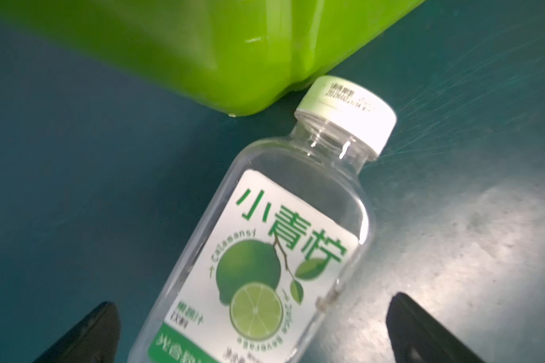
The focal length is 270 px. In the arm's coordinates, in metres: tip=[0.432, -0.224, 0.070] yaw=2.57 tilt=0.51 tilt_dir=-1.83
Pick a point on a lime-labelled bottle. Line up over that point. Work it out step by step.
Lime-labelled bottle: pixel (281, 239)
Where the gripper would land: (253, 288)
Offset right in the image ≈ 0.011 m
Offset up in the image ≈ 0.019 m
Image right, in the arm's axes = (cos(yaw), sin(yaw)) = (cos(2.57), sin(2.57)) = (-0.841, 0.541)
Image up, in the arm's axes = (-sin(yaw), cos(yaw)) = (-0.541, -0.841)
Move = offset right · image right + offset up · image up = 0.011 · (-0.841, 0.541) + 0.019 · (-0.541, -0.841) = (-0.020, -0.010) m
Target = tip + move = (0.432, -0.224) + (-0.020, -0.010) = (0.412, -0.234) m
Length of the move = √((-0.020)² + (-0.010)²) = 0.022 m
Already lined up (within 0.02 m)? 0.022 ≥ 0.02, so no
